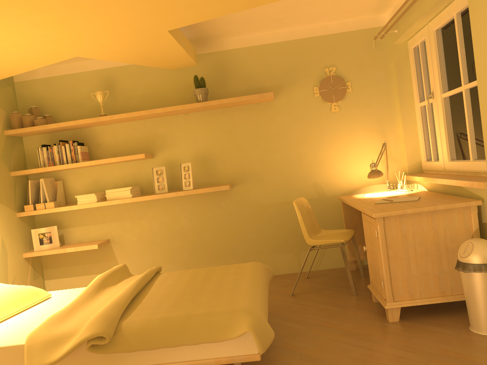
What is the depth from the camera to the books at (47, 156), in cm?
419.4
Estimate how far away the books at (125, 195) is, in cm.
415.0
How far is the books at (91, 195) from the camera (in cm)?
418.6
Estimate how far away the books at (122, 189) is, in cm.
415.6
